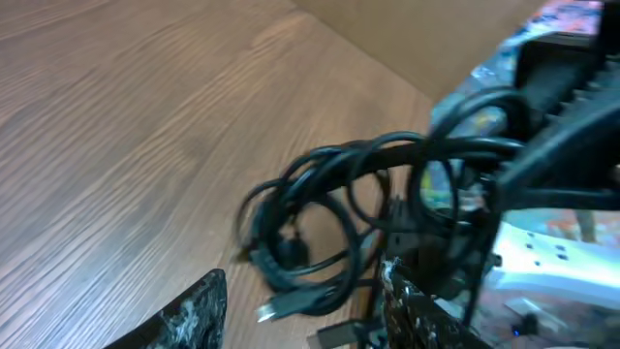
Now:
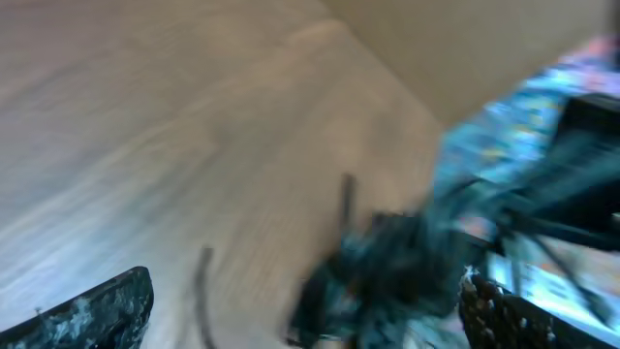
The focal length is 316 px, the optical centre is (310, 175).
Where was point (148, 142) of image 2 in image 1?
[121, 170]
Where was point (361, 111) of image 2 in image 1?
[342, 100]
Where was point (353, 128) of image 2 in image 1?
[335, 119]
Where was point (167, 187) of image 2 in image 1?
[146, 213]
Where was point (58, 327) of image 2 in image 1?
on the gripper
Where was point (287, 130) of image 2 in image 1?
[266, 133]
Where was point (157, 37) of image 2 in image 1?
[117, 61]
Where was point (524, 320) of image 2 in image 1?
on the gripper
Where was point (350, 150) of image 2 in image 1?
[335, 142]
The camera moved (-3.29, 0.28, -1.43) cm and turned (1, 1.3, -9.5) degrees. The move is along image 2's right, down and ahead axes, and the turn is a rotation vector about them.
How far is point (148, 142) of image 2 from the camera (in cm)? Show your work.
In image 1: (121, 170)
Lens distortion: small
With the camera's turn undone = (121, 170) rotated by (-1, -1.3, 9.5) degrees = (114, 143)
Parallax in x = 114 - 148 = -34 px
Pixels from centre = 114 - 310 = -196 px
Depth = (focal length × move right - pixels from centre × move ahead) / parallax = (316 × (-3.29) - (-196) × (-1.43)) / (-34) = (-1039.64 - 280.28) / (-34) = -1319.92 / (-34) = 38.8 cm
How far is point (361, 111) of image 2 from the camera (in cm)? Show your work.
In image 1: (342, 100)
Lens distortion: small
With the camera's turn undone = (342, 100) rotated by (-1, -1.3, 9.5) degrees = (346, 112)
Parallax in x = 346 - 361 = -15 px
Pixels from centre = 346 - 310 = 36 px
Depth = (focal length × move right - pixels from centre × move ahead) / parallax = (316 × (-3.29) - 36 × (-1.43)) / (-15) = (-1039.64 - (-51.48)) / (-15) = -988.16 / (-15) = 65.9 cm
